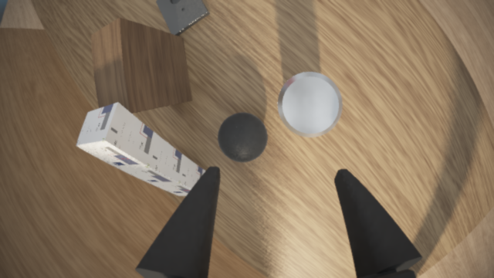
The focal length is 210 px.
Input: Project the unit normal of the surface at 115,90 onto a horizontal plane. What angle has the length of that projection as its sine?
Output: 0°
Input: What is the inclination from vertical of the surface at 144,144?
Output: 0°
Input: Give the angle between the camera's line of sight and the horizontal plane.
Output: 71°
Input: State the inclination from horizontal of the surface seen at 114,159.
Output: 50°
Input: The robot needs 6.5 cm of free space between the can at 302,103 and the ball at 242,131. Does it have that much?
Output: No
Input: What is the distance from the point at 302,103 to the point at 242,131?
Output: 10.5 cm
